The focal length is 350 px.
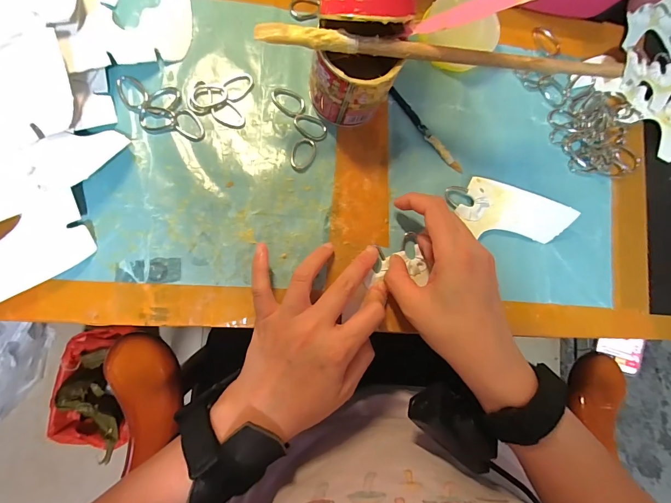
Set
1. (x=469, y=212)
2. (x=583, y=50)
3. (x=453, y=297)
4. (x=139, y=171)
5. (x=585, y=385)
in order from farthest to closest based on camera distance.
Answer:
1. (x=585, y=385)
2. (x=583, y=50)
3. (x=469, y=212)
4. (x=139, y=171)
5. (x=453, y=297)

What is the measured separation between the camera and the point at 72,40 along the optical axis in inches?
9.67

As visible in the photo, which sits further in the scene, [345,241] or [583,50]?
[583,50]

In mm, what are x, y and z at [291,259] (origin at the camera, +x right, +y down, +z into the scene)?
(-37, 7, 295)

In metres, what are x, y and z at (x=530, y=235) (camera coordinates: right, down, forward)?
(0.181, -0.015, 0.327)

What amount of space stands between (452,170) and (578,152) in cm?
13.3

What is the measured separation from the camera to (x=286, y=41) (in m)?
0.224

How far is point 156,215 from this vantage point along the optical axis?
0.921 feet

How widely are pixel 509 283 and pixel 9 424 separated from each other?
1223 mm

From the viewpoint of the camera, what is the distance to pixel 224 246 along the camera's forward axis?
0.288 m

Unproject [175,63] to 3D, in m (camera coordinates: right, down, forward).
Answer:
(-0.131, -0.154, 0.287)

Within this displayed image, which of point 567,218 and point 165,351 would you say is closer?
point 567,218

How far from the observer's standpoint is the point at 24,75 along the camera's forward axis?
22.8 cm

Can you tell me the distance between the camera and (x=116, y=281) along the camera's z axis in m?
0.270

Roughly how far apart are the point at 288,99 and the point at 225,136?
0.205 ft

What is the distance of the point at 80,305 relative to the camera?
266 millimetres

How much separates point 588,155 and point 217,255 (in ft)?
1.182

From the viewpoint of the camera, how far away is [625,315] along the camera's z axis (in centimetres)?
34.0

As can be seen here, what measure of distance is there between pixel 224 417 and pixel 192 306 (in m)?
0.087

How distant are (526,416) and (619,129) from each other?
306mm

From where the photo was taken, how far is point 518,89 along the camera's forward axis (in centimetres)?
34.0

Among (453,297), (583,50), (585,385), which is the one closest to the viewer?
(453,297)

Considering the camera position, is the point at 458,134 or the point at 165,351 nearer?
the point at 458,134
